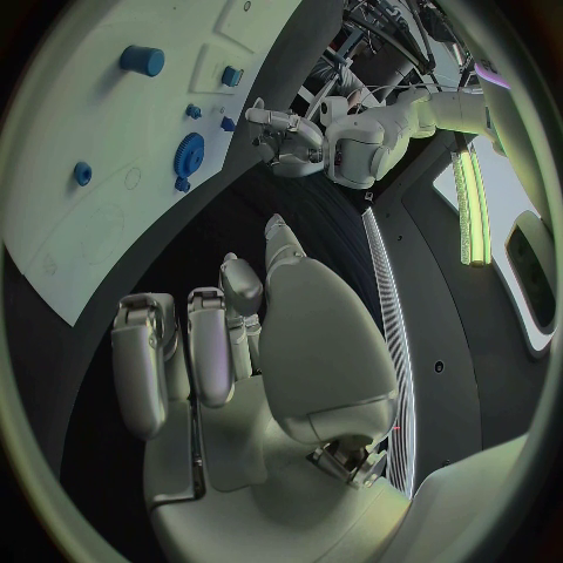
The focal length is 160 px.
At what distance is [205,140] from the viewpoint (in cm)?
21.4

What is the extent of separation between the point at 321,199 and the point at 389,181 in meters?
1.898

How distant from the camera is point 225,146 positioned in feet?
0.953

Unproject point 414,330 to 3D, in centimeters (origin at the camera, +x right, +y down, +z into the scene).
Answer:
(122.0, 34.7, 106.0)

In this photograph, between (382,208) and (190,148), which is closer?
(190,148)

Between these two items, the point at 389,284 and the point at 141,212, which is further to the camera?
the point at 389,284

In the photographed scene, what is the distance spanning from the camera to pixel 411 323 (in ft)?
3.675

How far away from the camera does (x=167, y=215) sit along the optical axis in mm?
243

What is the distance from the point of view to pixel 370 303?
1237 millimetres

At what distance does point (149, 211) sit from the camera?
7.15 inches

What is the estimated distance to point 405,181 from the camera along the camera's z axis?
200.7 centimetres

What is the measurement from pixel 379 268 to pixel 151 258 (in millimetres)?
2196

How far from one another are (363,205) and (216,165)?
10.197 ft

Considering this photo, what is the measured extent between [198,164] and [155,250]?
6.44 inches

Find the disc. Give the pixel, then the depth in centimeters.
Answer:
[188, 154], 17.9 centimeters

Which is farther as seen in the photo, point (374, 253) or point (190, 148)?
point (374, 253)

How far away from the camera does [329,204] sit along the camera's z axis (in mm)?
1801

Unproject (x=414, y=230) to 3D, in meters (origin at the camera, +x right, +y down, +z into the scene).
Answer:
(1.746, -0.517, 1.514)
